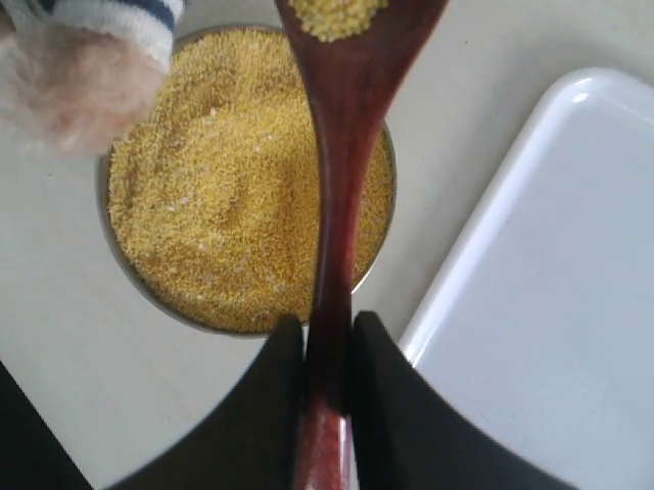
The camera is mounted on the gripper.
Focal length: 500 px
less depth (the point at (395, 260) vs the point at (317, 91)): The point at (317, 91).
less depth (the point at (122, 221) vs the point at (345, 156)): The point at (345, 156).
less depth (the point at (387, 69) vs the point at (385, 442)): The point at (385, 442).
